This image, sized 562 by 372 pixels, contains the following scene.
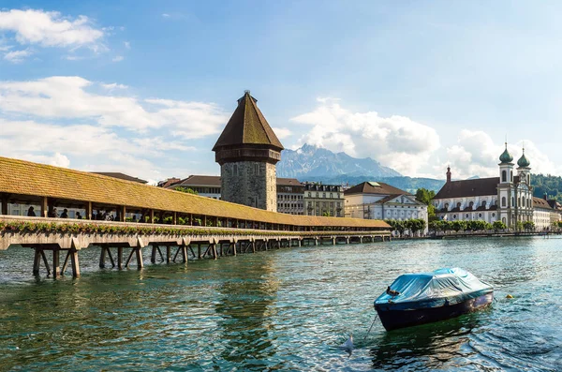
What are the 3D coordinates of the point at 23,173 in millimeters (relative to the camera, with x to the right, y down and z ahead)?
(-12994, -615, 29625)

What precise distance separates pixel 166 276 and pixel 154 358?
20.2m

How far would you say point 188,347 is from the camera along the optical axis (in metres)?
16.7

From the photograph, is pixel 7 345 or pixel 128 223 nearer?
pixel 7 345

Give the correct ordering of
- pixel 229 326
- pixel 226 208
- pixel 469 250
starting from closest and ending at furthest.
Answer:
pixel 229 326 < pixel 226 208 < pixel 469 250

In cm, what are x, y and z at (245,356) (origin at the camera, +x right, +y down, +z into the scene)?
(-95, 460, 1580)

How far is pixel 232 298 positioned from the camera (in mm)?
25766

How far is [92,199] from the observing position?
3472cm

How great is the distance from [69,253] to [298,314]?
17648 millimetres

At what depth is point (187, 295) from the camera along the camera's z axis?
26703 millimetres

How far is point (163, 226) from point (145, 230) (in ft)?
9.47

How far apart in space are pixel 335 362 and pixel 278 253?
5177cm

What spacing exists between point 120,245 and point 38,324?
2022 centimetres

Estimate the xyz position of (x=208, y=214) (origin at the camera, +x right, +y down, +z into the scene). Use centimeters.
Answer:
(-660, 255, 5328)

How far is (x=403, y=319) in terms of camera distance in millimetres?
18828

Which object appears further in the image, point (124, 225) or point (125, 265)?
point (125, 265)

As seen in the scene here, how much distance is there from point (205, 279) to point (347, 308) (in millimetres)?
12832

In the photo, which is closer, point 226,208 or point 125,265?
point 125,265

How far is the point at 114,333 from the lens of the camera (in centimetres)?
1828

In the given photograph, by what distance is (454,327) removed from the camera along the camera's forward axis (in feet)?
64.8

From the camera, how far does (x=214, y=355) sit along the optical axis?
15867 millimetres

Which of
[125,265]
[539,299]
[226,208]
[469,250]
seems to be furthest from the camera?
[469,250]

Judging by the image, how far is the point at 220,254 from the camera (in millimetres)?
63156
